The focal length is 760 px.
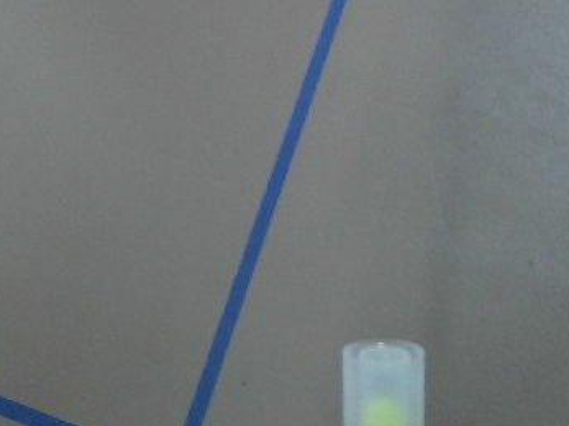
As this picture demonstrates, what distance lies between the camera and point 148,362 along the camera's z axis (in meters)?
0.451

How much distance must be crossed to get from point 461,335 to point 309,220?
0.109m

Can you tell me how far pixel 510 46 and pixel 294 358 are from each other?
22.6 cm

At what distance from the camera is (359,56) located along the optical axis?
47.4 centimetres

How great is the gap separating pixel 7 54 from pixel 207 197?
19.3 centimetres

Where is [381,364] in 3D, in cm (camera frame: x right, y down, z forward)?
(2.1, 3.2, 16.3)

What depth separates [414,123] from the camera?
0.453m

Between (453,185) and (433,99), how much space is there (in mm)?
57

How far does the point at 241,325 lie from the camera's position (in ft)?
1.458

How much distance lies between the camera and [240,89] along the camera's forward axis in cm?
48.8

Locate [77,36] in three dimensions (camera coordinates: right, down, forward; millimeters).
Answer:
(-145, -124, 530)

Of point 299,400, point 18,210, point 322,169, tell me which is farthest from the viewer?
point 18,210

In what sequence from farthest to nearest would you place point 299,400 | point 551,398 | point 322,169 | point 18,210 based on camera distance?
point 18,210
point 322,169
point 299,400
point 551,398

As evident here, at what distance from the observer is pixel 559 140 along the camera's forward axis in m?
0.429

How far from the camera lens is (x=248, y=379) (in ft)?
1.426

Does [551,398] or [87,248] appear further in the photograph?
[87,248]

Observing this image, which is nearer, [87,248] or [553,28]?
[553,28]

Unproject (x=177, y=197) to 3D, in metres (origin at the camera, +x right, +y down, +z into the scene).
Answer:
(-0.066, -0.010, 0.477)

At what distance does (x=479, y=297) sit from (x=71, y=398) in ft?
0.795

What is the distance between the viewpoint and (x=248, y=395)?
432 millimetres

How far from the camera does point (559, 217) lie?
0.417 meters

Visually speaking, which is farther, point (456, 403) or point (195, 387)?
point (195, 387)

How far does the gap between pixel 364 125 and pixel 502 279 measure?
0.123 m
